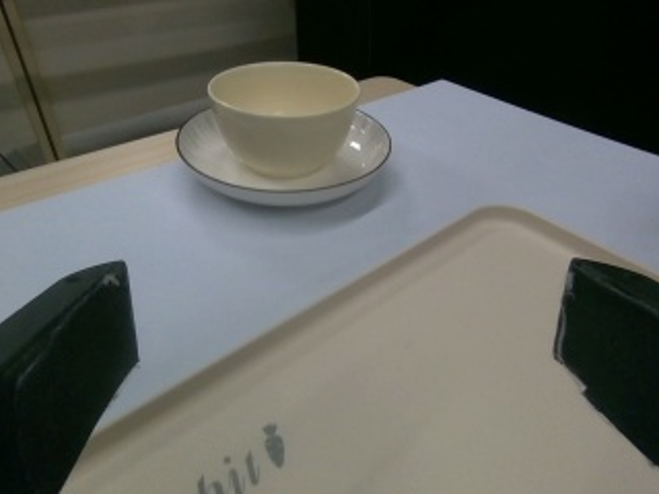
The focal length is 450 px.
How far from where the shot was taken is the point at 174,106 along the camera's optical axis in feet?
5.015

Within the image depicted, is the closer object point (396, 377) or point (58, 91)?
point (396, 377)

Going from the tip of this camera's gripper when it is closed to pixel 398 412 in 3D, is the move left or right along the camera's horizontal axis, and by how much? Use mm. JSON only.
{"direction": "right", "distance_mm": 31}

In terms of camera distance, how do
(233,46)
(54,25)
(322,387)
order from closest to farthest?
(322,387) < (54,25) < (233,46)

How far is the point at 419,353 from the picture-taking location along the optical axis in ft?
0.804

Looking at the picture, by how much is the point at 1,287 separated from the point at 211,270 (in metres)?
0.129

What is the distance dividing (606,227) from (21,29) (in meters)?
1.413

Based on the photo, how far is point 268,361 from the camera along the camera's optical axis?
23.1 centimetres

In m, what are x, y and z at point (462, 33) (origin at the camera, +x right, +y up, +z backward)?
(0.270, 0.436, -0.930)

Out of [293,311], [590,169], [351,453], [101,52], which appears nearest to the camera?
[351,453]

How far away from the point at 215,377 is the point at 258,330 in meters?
0.044

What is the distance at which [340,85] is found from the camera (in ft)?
1.232

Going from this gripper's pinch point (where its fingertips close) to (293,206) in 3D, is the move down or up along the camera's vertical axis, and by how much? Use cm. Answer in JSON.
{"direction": "up", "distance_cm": 3.9}

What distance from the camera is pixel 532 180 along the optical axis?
0.408 meters

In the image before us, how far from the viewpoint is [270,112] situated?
1.313 feet

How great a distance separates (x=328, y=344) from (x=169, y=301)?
10.0cm

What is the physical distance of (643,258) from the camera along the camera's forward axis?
13.02 inches

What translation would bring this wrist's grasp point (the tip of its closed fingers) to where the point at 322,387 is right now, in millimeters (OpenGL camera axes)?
(-6, -63, -109)

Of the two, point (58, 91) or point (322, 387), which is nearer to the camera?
point (322, 387)

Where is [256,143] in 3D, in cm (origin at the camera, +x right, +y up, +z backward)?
(-5.4, 7.6, -32.3)

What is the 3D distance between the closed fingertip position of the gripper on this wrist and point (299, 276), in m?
0.178

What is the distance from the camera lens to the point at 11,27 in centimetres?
111.6

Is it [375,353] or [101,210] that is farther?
[101,210]

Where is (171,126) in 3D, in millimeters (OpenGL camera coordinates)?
(-565, 431, -1564)

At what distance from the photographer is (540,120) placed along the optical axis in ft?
1.677

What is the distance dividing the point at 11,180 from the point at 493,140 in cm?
47.0

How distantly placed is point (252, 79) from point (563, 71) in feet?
2.108
